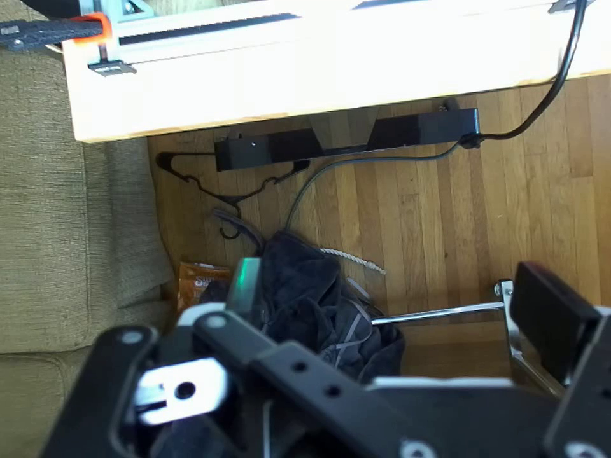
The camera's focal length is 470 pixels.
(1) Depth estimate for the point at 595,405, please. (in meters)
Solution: 0.08 m
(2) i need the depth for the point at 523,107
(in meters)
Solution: 1.22 m
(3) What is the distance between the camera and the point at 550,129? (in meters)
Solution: 1.21 m
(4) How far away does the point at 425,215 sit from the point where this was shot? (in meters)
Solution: 1.24 m
